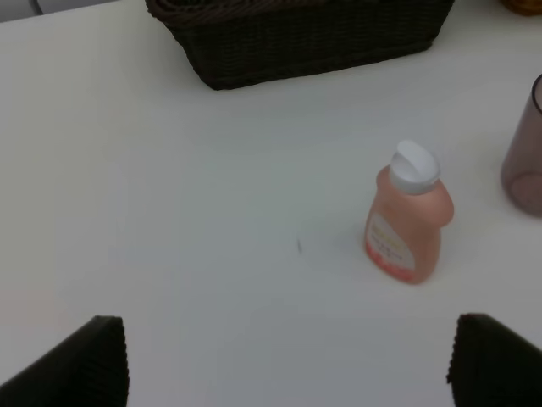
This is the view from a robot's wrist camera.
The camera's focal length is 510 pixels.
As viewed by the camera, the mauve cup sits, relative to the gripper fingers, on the right.
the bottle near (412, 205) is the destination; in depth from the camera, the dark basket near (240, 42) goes closer
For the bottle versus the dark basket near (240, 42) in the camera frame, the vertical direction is down.
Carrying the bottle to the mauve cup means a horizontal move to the right in the frame.
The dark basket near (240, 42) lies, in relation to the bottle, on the left side of it in the image.
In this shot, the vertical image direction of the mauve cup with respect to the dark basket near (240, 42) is down.
